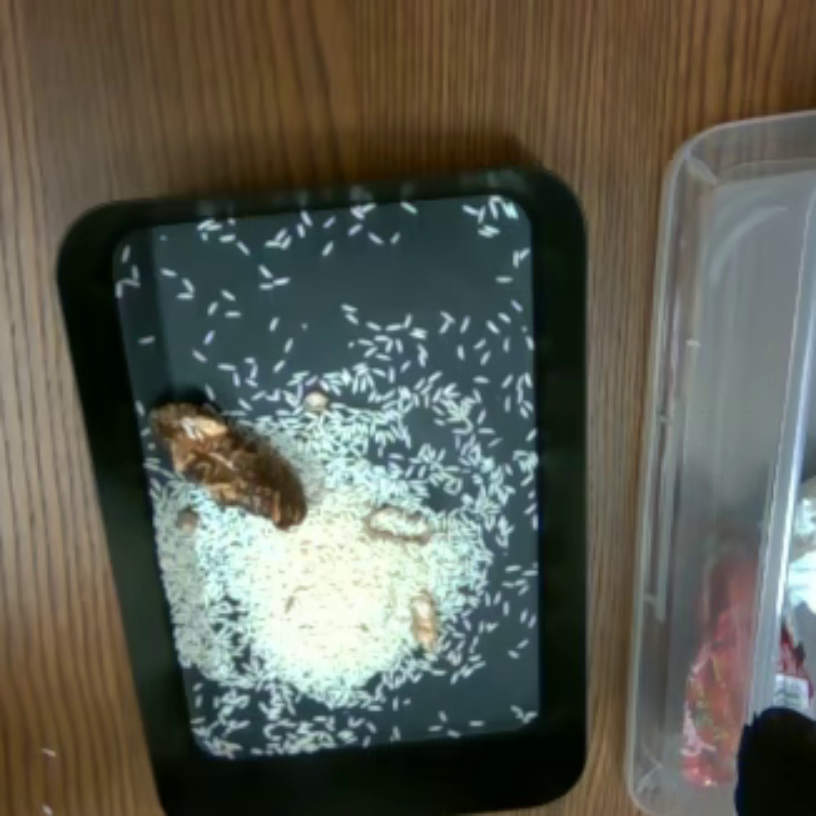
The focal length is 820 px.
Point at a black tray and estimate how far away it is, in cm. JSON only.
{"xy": [506, 767], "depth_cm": 39.4}
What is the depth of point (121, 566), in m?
0.35
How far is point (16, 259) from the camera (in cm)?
31.6
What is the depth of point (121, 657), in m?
0.37
